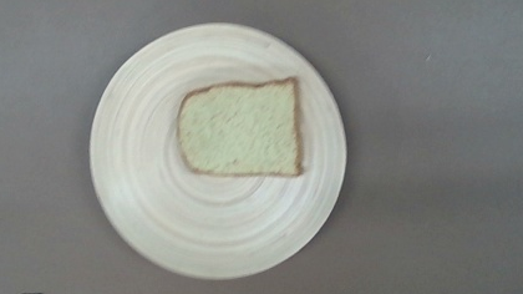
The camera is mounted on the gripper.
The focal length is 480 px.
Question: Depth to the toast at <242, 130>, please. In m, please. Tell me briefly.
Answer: The toast at <242, 130> has a depth from the camera of 0.562 meters.

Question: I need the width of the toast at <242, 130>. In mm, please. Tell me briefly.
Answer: The toast at <242, 130> has a width of 143 millimeters.

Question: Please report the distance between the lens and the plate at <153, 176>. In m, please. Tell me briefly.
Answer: The camera is separated from the plate at <153, 176> by 0.599 meters.

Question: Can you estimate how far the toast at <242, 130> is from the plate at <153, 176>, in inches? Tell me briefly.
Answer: The Euclidean distance from the plate at <153, 176> to the toast at <242, 130> measures 5.0 inches.

